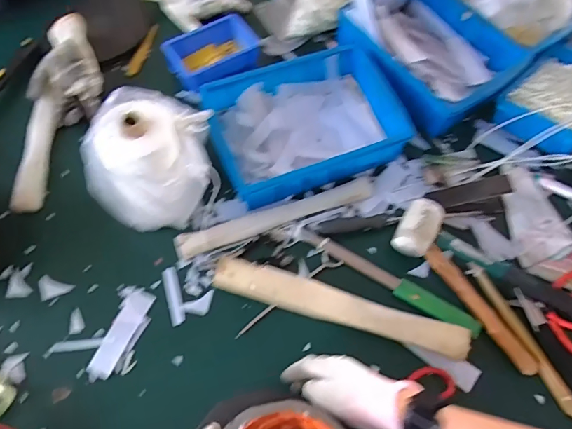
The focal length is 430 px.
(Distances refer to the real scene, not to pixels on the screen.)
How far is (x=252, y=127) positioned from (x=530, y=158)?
0.443 m

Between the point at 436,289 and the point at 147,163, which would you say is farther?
the point at 436,289

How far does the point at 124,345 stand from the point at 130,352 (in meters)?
0.012

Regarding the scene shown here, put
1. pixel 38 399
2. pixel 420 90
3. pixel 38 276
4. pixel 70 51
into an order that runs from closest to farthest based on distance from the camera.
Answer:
pixel 38 399 → pixel 38 276 → pixel 420 90 → pixel 70 51

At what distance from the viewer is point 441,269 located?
0.604 metres

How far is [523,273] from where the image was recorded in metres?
0.593

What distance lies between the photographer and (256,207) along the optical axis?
631 mm

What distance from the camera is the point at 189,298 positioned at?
1.921 feet

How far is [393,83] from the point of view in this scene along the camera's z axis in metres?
0.683

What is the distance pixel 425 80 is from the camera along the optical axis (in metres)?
0.670

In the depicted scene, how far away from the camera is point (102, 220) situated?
642 mm

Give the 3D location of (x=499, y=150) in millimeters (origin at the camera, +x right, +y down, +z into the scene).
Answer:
(340, -102, 686)

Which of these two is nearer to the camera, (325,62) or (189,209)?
(189,209)

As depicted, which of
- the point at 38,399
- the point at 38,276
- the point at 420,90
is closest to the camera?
the point at 38,399

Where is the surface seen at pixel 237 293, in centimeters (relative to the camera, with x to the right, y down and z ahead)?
(-6.4, 10.4, 57.0)

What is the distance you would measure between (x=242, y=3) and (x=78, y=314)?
0.622m

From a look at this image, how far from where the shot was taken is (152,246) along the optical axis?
624 mm

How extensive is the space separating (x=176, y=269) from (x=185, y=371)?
139 mm

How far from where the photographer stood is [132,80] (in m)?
0.775

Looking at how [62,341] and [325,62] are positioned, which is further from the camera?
[325,62]

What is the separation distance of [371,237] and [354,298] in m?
0.118

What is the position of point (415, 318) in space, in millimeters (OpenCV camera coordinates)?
(166, 133, 552)

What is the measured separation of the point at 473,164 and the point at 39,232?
663mm
